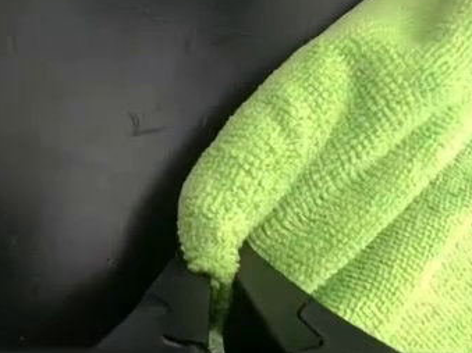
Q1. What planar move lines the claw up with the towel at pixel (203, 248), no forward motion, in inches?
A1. left by 0.2 inches, up by 0.4 inches

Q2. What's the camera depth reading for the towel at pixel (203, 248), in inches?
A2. 3.6 inches

